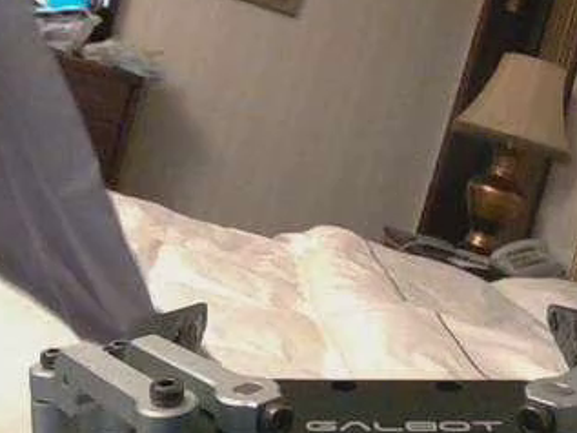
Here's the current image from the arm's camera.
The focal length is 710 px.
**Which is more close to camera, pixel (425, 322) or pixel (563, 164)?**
pixel (425, 322)

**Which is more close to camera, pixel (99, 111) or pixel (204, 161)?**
pixel (99, 111)

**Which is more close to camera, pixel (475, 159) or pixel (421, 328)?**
pixel (421, 328)

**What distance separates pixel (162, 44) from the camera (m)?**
3.59

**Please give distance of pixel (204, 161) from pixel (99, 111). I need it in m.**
0.74

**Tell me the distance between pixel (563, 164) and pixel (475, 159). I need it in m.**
1.11

